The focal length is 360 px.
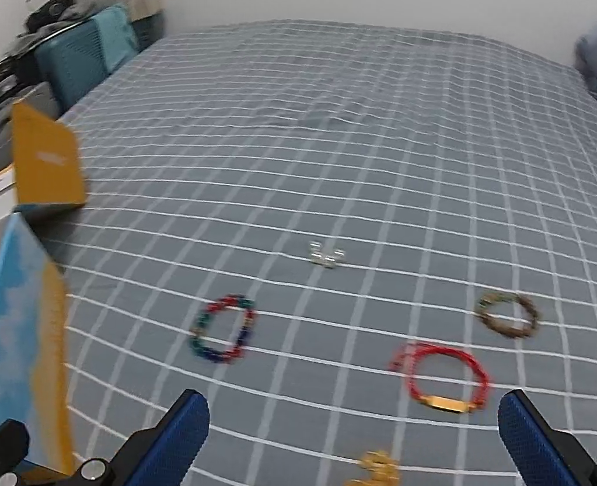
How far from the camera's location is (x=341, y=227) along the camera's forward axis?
393 mm

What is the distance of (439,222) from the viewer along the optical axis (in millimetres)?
390

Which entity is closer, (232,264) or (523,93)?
(232,264)

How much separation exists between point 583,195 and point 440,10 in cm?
76.1

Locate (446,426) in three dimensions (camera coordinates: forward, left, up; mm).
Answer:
(224, -107, -134)

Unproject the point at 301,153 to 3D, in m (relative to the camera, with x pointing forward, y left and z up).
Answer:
(0.526, -0.002, 0.134)

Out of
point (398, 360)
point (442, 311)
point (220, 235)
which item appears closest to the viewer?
point (398, 360)

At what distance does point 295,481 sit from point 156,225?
1.089 feet

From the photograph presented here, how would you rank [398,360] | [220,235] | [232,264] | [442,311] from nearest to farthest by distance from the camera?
[398,360] < [442,311] < [232,264] < [220,235]

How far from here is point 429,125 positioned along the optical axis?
0.589 metres

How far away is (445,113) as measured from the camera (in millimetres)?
623

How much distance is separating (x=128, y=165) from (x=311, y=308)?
0.442 meters

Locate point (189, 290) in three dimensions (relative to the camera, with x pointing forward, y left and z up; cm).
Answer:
(34.3, 10.9, -4.4)

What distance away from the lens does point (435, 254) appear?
0.353 meters

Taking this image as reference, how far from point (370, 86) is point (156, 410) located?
708 millimetres

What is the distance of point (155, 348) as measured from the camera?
29.8 cm

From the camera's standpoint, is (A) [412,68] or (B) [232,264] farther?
(A) [412,68]

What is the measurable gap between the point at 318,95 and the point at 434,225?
0.432 metres

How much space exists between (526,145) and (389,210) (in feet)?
1.155

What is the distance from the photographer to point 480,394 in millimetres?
234

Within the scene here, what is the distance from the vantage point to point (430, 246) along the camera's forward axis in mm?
362

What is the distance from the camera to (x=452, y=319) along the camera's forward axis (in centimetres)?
29.2

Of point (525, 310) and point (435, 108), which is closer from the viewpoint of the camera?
point (525, 310)
